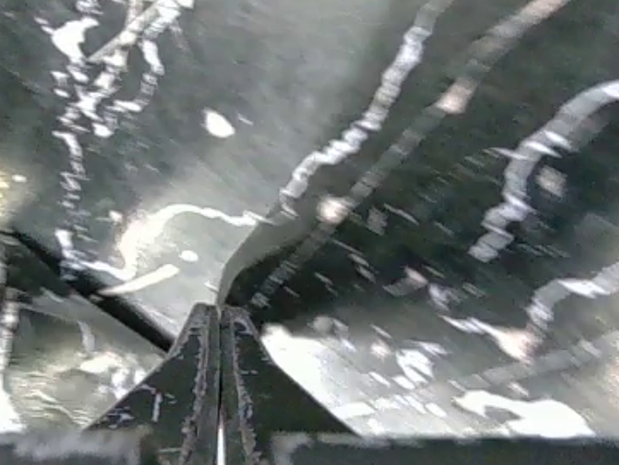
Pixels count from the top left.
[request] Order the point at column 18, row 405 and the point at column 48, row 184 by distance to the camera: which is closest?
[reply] point at column 48, row 184
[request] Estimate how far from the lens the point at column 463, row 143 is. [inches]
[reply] 4.3
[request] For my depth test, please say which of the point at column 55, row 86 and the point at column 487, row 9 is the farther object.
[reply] point at column 55, row 86
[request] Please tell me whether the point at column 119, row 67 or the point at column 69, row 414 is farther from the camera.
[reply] point at column 69, row 414
